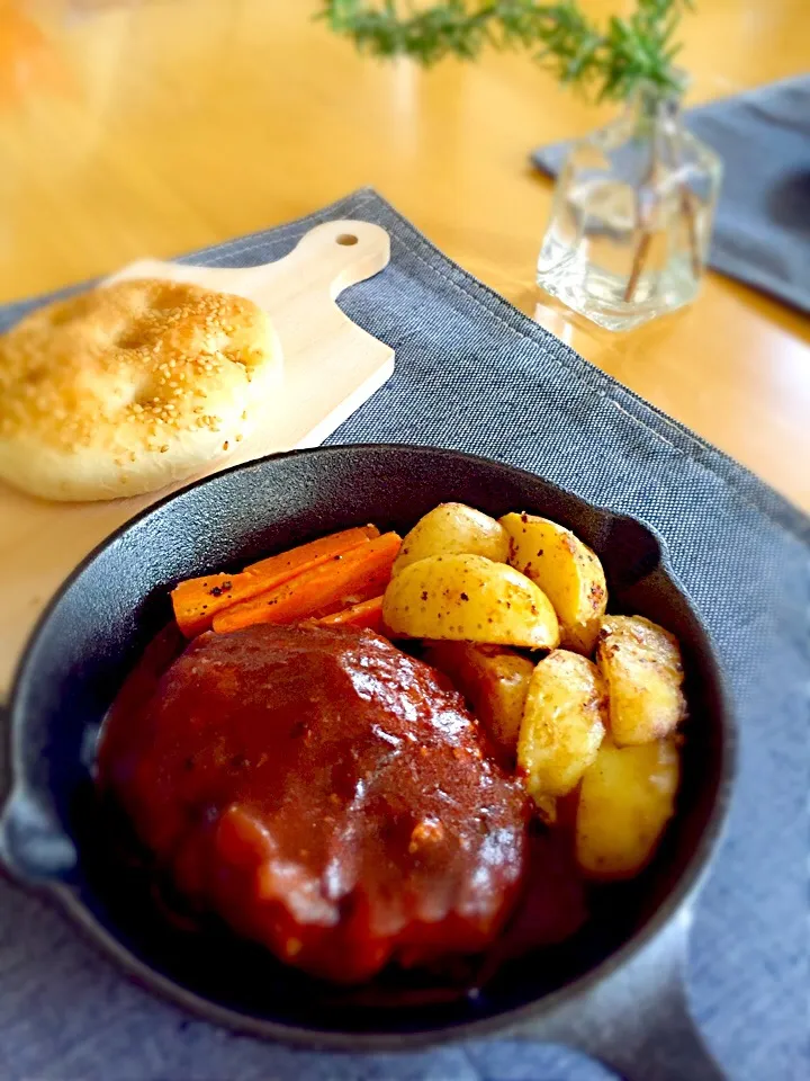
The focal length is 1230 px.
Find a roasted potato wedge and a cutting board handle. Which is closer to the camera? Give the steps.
Roasted potato wedge: at (468, 602), depth ≈ 33.6 cm
Cutting board handle: at (322, 262), depth ≈ 49.2 cm
Compare the depths: 33.6 < 49.2
Closer to the camera: roasted potato wedge
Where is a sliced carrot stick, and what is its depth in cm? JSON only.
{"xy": [257, 578], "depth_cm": 37.7}
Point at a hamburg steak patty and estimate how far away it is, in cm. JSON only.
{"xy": [322, 797], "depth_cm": 30.0}
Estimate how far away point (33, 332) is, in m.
0.307
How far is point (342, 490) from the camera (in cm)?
37.9
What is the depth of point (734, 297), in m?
0.313
